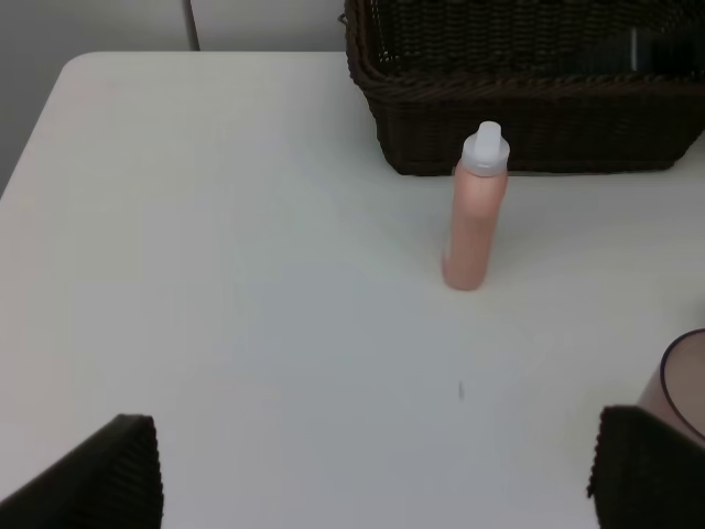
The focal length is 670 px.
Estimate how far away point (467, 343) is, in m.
0.437
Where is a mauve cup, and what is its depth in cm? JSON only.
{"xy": [684, 374], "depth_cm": 32.5}
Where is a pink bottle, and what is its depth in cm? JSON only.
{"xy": [477, 208], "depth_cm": 40.7}
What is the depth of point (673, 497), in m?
0.096
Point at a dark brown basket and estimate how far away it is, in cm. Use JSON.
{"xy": [540, 127], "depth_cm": 49.5}
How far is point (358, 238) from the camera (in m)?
0.500
